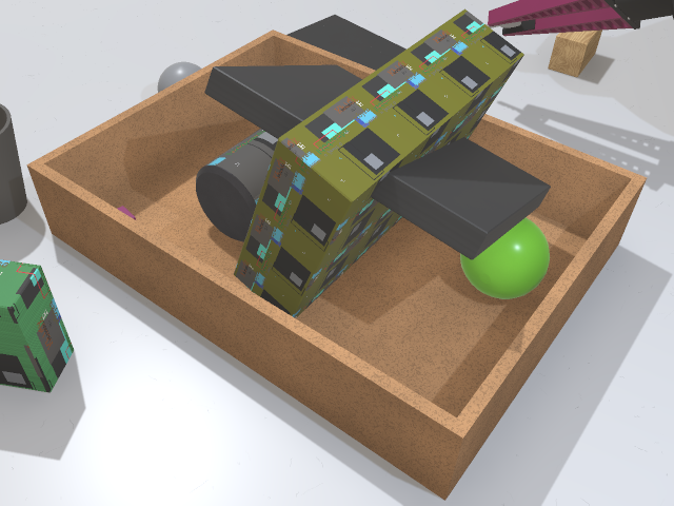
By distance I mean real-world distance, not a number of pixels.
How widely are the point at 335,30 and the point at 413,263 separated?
383 mm

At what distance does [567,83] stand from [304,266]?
1.603ft

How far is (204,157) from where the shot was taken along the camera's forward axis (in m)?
0.685

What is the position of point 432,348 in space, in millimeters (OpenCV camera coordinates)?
(72, 72, 521)

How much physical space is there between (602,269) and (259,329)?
1.012 feet

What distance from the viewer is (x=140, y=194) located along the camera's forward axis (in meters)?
0.642

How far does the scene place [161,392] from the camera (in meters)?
0.491

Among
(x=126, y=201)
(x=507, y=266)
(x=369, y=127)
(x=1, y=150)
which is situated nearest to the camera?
(x=369, y=127)

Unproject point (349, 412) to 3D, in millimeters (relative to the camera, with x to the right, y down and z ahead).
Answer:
(8, 104, 452)

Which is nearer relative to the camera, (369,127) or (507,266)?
(369,127)

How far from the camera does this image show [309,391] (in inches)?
18.51

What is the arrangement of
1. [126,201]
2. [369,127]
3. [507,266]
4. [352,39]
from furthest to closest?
[352,39]
[126,201]
[507,266]
[369,127]

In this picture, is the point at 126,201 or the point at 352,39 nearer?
the point at 126,201

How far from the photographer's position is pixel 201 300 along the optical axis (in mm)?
495

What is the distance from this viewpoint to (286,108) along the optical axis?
46.0 centimetres

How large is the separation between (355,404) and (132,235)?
0.205m

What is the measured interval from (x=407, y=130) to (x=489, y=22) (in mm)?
318

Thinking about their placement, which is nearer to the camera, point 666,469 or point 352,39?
point 666,469

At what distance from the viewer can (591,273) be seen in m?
0.539

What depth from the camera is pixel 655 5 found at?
61.1cm

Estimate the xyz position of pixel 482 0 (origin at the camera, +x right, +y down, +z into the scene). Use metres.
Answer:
(0.203, -0.351, 0.963)

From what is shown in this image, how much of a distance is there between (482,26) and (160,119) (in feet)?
0.981

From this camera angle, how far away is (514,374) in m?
0.440
